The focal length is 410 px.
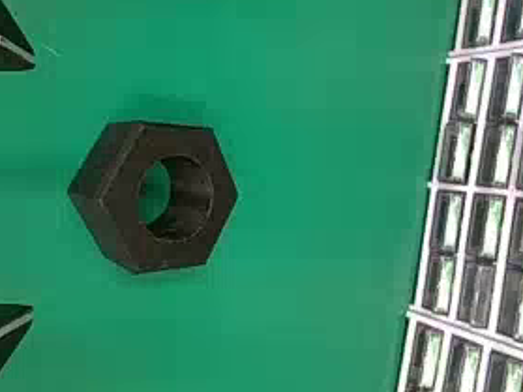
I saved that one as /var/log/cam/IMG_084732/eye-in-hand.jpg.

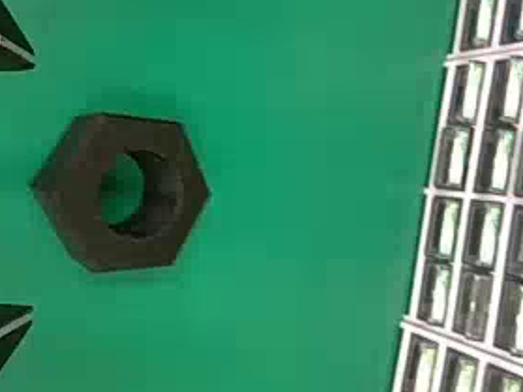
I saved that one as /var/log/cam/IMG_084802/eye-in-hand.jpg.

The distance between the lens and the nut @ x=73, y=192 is 20.5 centimeters.
